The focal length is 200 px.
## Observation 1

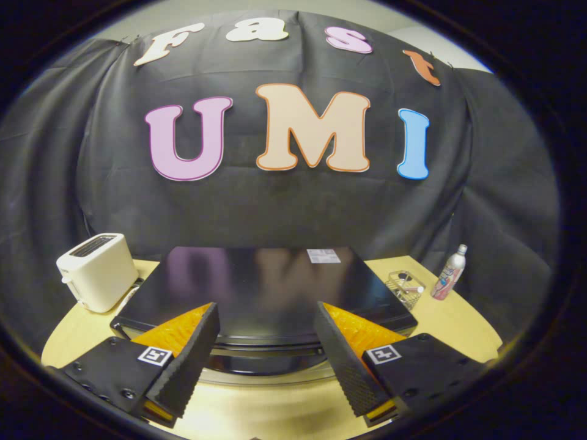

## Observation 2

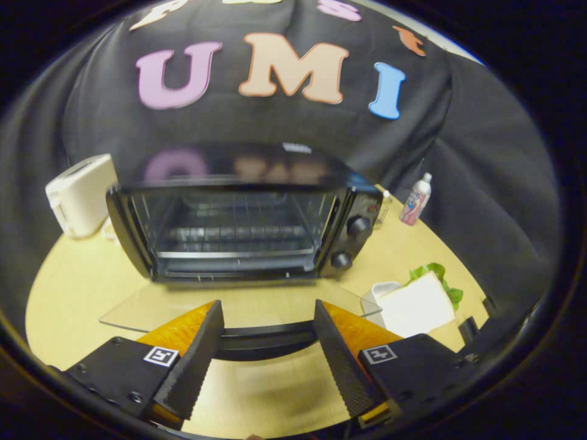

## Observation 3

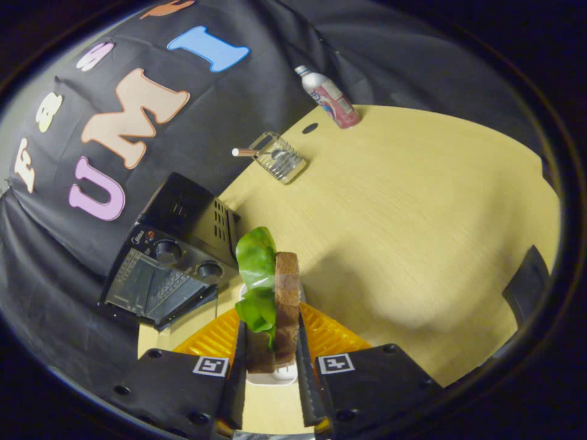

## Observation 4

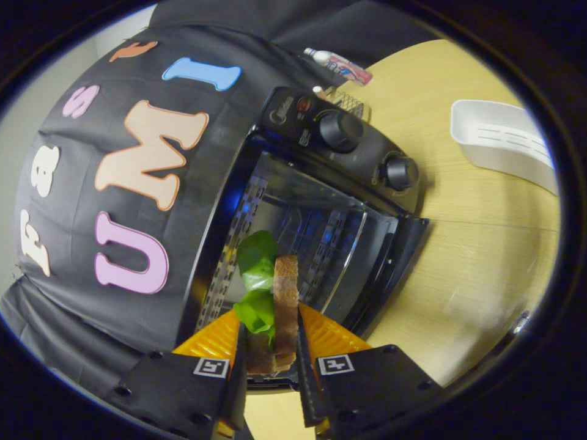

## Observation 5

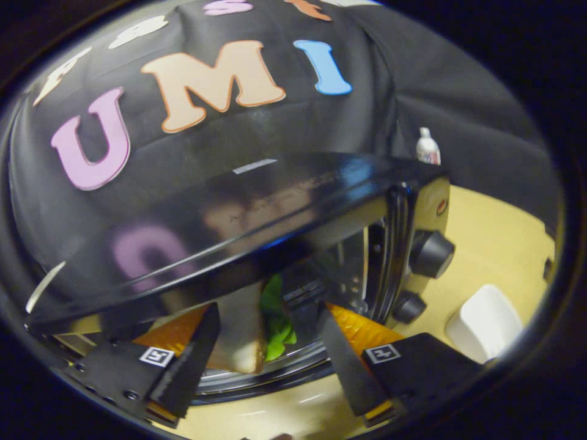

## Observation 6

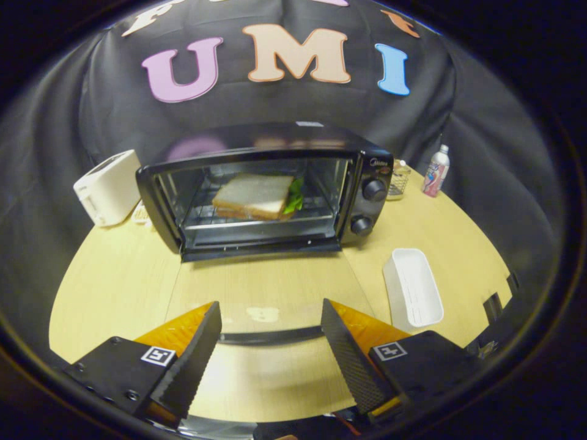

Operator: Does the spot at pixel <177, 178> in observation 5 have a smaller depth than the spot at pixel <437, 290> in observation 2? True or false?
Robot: false
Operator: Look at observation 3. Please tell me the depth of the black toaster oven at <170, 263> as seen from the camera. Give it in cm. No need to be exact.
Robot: 22 cm
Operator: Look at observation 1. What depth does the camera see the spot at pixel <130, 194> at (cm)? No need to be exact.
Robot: 51 cm
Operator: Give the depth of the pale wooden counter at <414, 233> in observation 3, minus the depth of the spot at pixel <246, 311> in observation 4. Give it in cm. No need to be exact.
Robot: 8 cm
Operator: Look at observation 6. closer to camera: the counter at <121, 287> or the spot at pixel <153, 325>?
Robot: the spot at pixel <153, 325>
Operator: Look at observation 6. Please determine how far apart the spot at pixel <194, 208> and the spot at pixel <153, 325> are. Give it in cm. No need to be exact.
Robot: 23 cm
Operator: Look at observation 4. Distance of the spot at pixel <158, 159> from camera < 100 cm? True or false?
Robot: true
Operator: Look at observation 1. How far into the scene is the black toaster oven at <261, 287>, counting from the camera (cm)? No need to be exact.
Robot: 22 cm
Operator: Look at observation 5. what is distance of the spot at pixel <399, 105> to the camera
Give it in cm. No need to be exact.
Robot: 66 cm
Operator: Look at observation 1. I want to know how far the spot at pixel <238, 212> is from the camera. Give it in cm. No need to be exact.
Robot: 59 cm
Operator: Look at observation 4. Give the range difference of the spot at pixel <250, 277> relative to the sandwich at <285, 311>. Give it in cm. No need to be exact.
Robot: 2 cm
